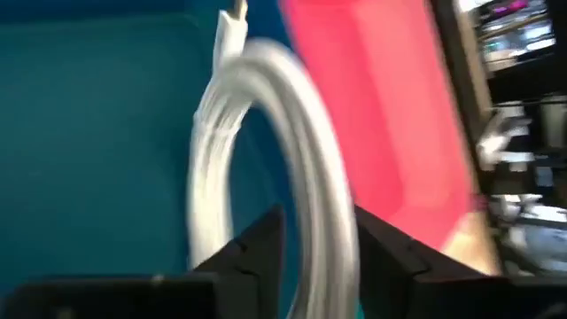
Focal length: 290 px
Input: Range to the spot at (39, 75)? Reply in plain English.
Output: Along the camera's viewing axis, the spot at (39, 75) is 0.135 m out.
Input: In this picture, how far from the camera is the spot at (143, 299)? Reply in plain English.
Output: From the viewpoint of this photo, the spot at (143, 299) is 0.036 m away.
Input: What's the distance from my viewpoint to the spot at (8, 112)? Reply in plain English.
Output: The z-distance from the camera to the spot at (8, 112) is 0.128 m.
